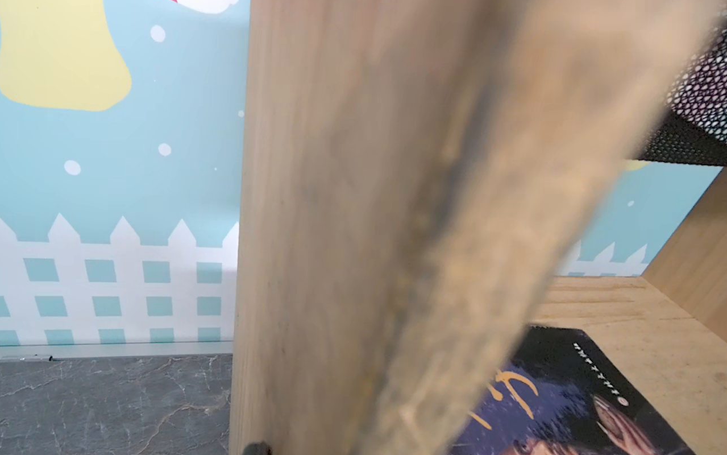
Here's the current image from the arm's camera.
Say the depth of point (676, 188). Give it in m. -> 0.583 meters
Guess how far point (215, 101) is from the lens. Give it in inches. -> 14.0 inches
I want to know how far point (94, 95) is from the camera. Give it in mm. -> 321 millimeters
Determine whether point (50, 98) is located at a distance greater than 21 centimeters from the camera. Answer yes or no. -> yes
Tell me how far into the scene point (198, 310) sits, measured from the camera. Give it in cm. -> 46.5 centimeters
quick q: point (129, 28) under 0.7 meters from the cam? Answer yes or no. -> yes
